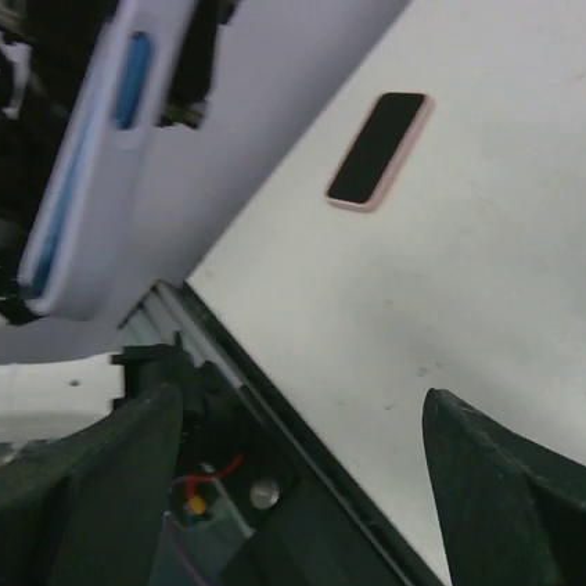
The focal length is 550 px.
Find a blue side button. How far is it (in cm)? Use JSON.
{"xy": [141, 49], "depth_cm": 10.8}
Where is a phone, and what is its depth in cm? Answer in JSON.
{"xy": [376, 155], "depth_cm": 60.3}
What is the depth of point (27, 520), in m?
0.07
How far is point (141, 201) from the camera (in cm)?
69.0
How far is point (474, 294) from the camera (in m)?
0.48
